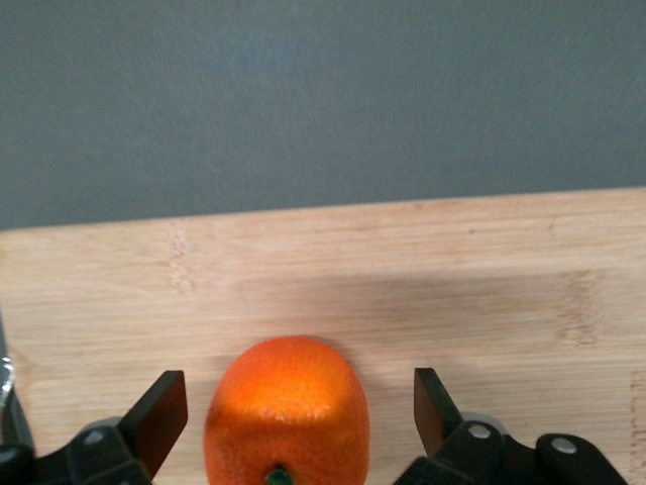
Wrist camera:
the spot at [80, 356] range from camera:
7.4 inches
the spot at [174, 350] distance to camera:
7.3 inches
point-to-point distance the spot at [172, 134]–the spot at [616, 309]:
8.7 inches
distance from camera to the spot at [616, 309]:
7.0 inches
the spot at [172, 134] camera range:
7.3 inches
